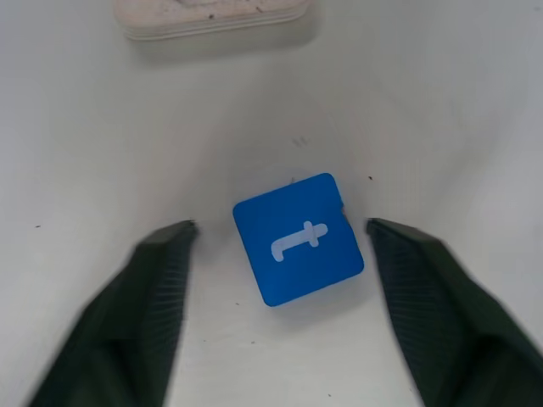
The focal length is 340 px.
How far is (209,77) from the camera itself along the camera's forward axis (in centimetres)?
10.7

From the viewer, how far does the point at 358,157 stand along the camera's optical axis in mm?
110

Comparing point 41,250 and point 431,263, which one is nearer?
point 431,263

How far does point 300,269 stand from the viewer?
0.304 feet

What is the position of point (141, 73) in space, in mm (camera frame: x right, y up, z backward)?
(-39, 41, -104)

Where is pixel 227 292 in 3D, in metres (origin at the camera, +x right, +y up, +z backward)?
(-0.012, -0.027, -0.100)

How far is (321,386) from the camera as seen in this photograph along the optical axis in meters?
0.09

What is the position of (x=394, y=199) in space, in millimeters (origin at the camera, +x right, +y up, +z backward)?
(42, 1, -110)

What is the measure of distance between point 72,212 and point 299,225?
69mm

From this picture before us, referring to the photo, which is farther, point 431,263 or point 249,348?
point 249,348

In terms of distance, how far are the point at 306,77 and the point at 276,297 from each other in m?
0.07

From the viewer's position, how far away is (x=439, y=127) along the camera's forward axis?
11.3cm

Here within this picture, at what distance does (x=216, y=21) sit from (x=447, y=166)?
0.09 metres

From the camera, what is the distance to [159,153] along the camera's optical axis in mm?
104

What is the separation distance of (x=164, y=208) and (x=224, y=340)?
4.3 centimetres

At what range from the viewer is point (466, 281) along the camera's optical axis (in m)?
0.07

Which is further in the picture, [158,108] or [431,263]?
[158,108]

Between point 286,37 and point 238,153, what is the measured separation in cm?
4.1

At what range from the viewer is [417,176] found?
0.11 metres

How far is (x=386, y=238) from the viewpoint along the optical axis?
0.09 metres

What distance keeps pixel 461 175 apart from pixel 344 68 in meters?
0.05
